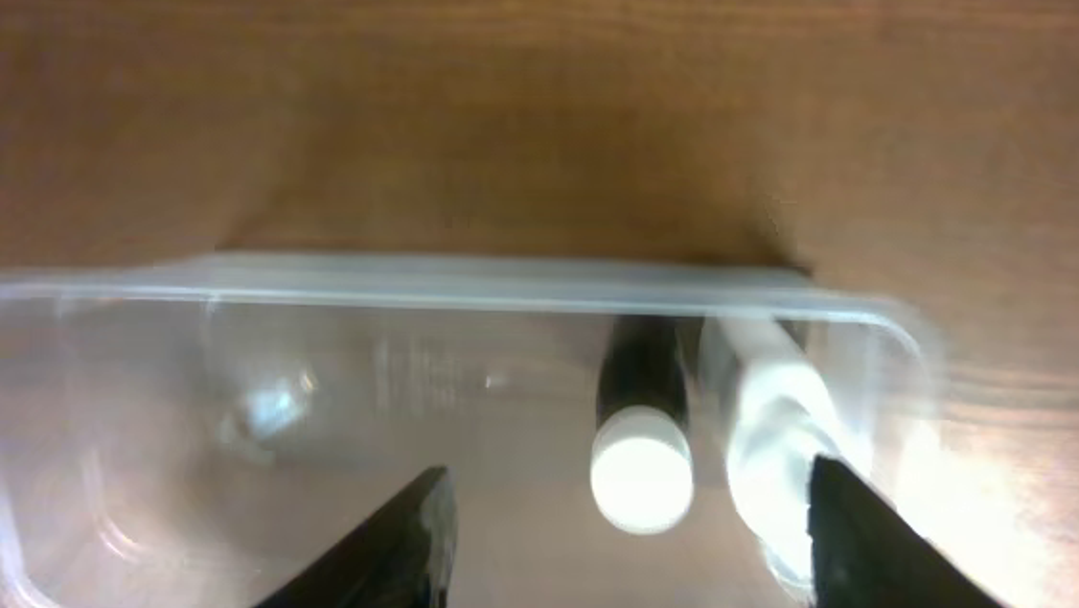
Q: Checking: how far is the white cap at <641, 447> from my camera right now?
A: About 180 millimeters
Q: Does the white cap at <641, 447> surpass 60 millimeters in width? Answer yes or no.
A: No
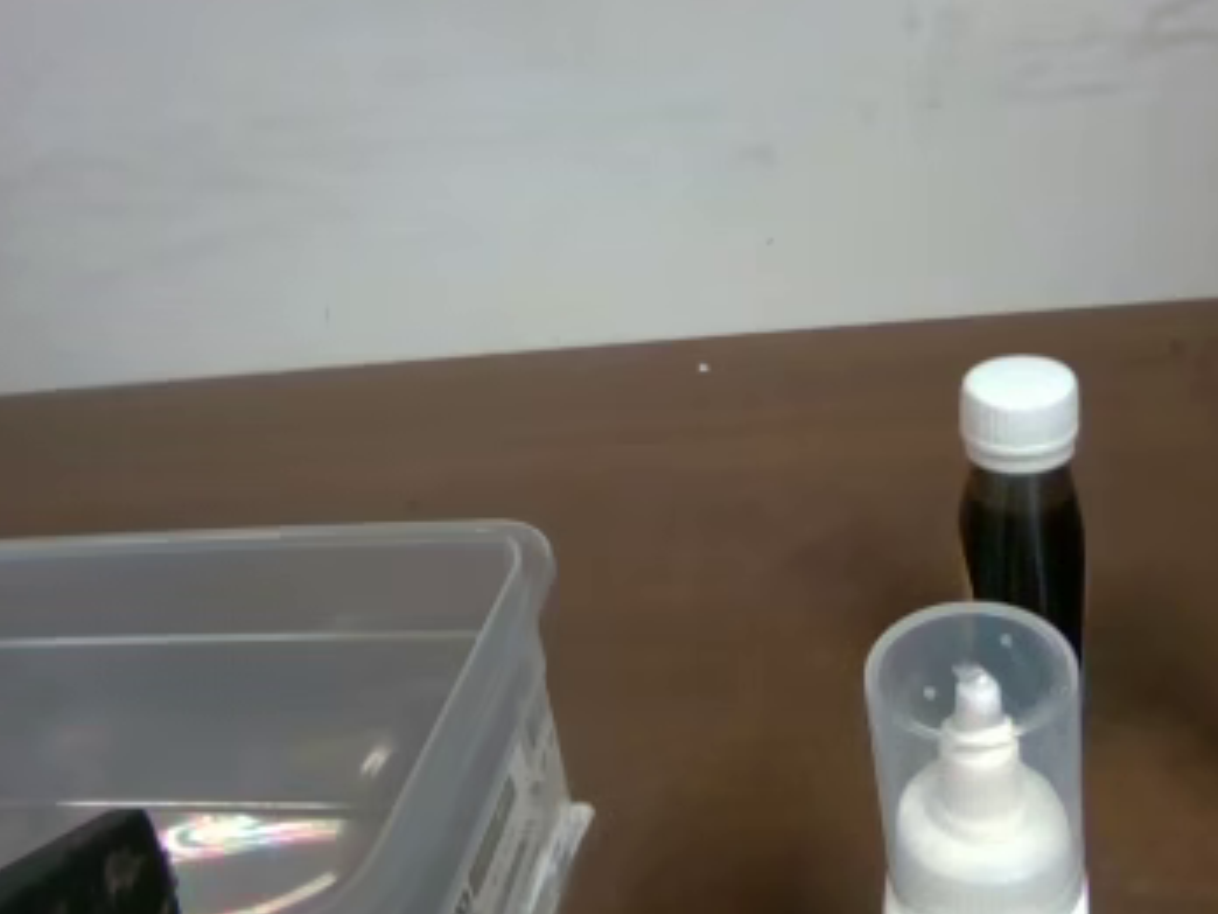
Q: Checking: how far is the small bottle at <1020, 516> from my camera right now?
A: About 300 millimeters
